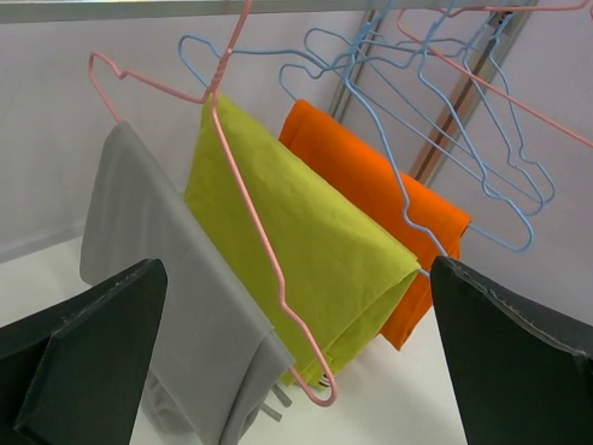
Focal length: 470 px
1. Tell me if the spot at pixel (421, 223) is beyond 200 mm from the camera.
a. Yes b. No
a.
2. Along the viewing direction, how far away is the spot at pixel (199, 230)?
a. 175 mm b. 262 mm c. 393 mm d. 588 mm
c.
3. how far away is the spot at pixel (127, 416) from the spot at pixel (199, 230)
a. 1239 mm b. 280 mm c. 589 mm
b.
4. If I'm looking through this camera, how far away is the spot at pixel (318, 387)?
a. 360 mm b. 2079 mm c. 646 mm d. 1159 mm
c.
5. For this image, is the camera closer to the spot at pixel (360, 315) or not, when compared with the spot at pixel (127, 416)?
a. Yes b. No
b.
6. So how far away from us is the spot at pixel (225, 117) in this picture?
a. 827 mm b. 1292 mm c. 529 mm d. 2019 mm
c.
7. What's the z-distance of the spot at pixel (274, 310) from the camera?
a. 568 mm b. 402 mm c. 202 mm d. 285 mm
a.
8. need distance the spot at pixel (421, 223) to the spot at pixel (318, 387)
a. 270 mm b. 149 mm c. 82 mm d. 489 mm
a.
